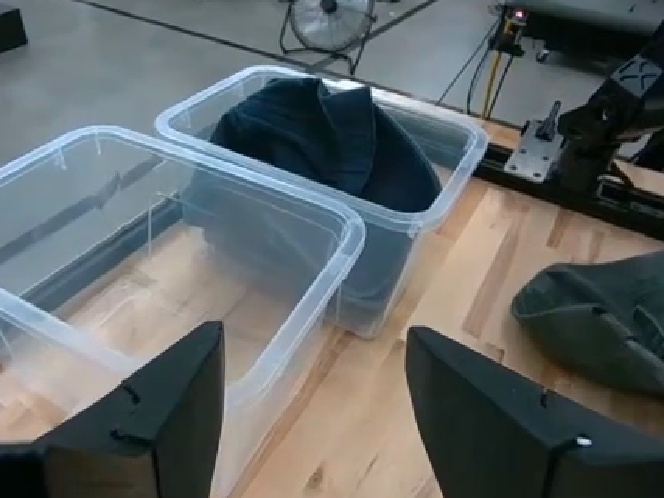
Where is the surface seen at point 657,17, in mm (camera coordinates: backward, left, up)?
(-842, -500, 358)

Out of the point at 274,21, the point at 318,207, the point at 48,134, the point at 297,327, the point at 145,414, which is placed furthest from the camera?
the point at 274,21

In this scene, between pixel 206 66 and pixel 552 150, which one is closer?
pixel 552 150

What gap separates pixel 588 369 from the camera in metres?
0.447

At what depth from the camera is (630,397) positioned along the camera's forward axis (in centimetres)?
44.7

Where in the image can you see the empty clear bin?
[132, 270]

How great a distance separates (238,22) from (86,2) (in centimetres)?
126.1

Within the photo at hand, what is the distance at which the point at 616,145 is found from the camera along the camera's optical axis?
62.1cm

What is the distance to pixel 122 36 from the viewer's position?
328.4cm

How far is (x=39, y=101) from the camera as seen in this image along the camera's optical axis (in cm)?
247.3

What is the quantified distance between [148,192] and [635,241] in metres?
0.552

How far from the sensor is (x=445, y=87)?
305.3 cm

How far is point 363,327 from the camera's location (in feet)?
1.493

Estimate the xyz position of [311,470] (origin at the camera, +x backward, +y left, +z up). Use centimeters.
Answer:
(-35.7, 1.5, -15.9)

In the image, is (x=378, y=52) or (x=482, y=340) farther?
(x=378, y=52)

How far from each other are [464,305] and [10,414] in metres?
0.406

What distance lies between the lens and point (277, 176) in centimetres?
37.6

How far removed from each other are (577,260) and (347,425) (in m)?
0.346
